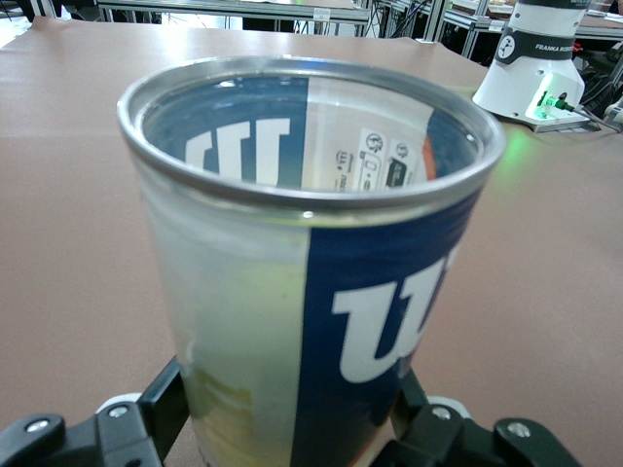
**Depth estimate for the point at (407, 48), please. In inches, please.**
Looks like 46.9 inches.

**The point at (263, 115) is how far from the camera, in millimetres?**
The camera is 136 millimetres from the point at (263, 115).

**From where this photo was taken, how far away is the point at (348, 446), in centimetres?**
It's 12.3 centimetres away.

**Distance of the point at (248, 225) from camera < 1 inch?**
no

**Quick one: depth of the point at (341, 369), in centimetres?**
About 9.8 centimetres.

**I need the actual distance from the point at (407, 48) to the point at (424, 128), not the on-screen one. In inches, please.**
~48.7 inches

